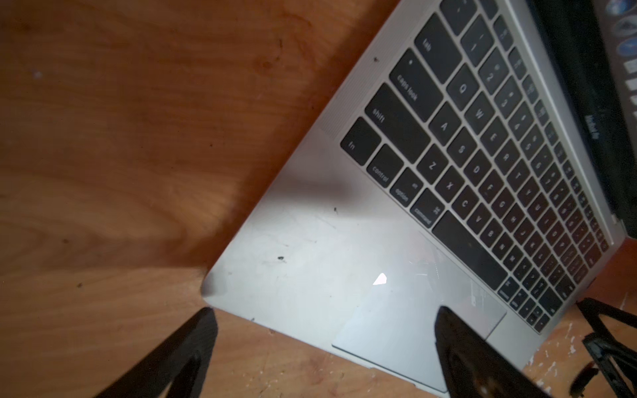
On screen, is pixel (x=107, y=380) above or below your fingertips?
Pixel (x=107, y=380) appears below the fingertips in the photo.
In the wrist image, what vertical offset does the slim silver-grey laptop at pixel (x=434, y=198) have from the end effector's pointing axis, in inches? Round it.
The slim silver-grey laptop at pixel (x=434, y=198) is 1 in up.
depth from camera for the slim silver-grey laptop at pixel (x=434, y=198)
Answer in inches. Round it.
Its depth is about 5 in.
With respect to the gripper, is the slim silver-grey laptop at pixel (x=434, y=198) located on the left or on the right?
right
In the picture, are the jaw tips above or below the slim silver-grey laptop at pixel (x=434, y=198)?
The jaw tips appear below the slim silver-grey laptop at pixel (x=434, y=198) in the picture.
